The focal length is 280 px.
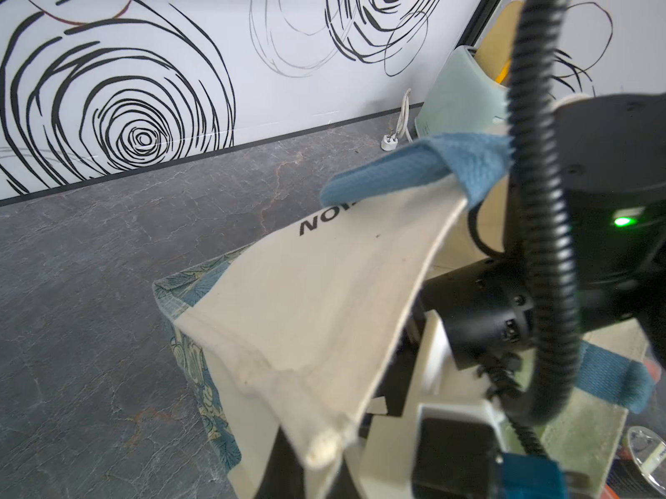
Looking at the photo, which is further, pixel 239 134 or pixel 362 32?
pixel 362 32

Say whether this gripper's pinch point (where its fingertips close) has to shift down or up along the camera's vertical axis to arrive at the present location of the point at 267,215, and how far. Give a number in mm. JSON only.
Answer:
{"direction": "up", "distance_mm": 98}

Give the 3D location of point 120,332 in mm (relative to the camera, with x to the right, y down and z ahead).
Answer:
(-215, 78, 260)

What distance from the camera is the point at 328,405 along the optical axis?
0.08 metres

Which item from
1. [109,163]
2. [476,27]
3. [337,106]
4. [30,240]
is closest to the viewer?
[30,240]

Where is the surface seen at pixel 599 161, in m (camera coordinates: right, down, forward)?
(0.098, -0.031, 0.115)

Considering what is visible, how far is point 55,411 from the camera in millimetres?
212

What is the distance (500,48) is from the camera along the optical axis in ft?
1.65

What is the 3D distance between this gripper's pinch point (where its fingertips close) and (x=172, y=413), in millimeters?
218

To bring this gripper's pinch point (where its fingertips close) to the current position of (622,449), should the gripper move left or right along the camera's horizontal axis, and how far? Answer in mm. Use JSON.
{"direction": "right", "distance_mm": 286}

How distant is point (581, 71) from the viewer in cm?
63.3

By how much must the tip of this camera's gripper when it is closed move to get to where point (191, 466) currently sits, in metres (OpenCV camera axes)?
(-0.110, 0.122, 0.130)

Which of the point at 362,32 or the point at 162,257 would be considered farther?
the point at 362,32

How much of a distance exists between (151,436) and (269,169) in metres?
0.36

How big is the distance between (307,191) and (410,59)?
44.0 centimetres

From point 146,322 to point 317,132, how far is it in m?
0.44

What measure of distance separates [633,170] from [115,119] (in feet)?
1.60

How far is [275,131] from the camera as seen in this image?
0.54 meters

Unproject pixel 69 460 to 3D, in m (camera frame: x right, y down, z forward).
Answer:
(-0.211, 0.158, 0.200)

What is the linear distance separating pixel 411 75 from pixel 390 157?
0.72 metres

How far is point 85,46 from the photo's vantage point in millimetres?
288

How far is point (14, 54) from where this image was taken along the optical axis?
256 millimetres

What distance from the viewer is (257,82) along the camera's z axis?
45.5 centimetres

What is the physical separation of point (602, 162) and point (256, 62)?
45.8cm

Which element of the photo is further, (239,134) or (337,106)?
(337,106)

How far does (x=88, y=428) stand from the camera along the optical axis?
21.4 centimetres

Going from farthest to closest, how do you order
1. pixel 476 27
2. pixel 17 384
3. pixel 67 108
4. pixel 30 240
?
pixel 476 27 > pixel 67 108 > pixel 30 240 > pixel 17 384
